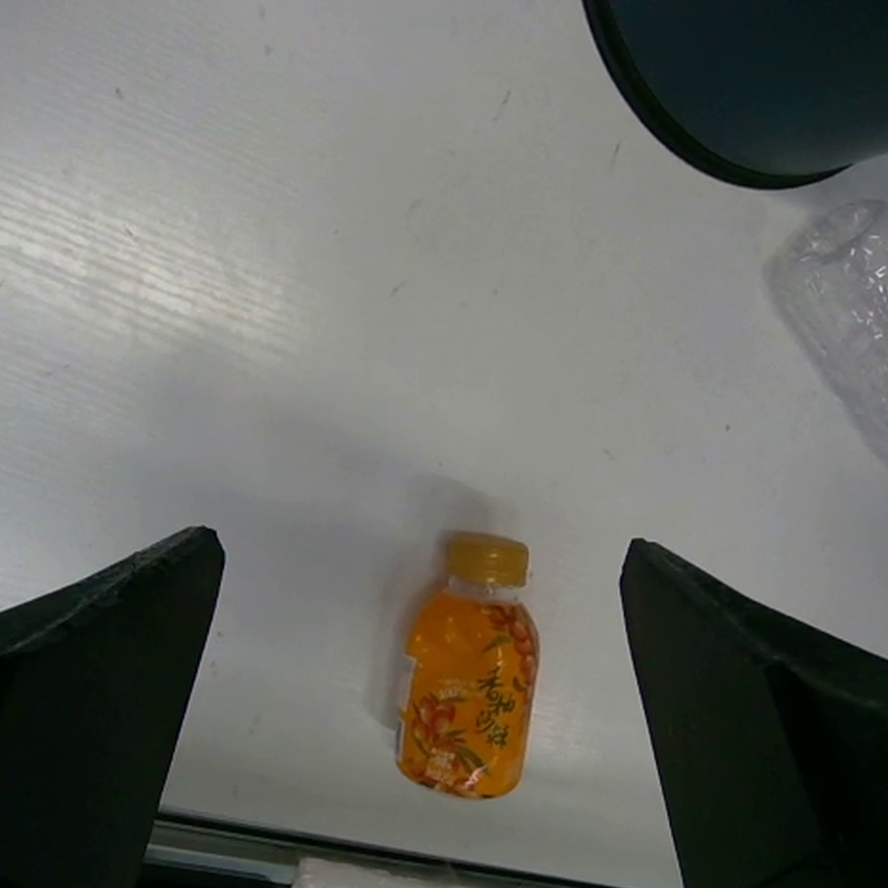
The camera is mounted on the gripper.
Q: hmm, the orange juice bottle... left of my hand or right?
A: Right
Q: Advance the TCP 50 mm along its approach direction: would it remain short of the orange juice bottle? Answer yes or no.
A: Yes
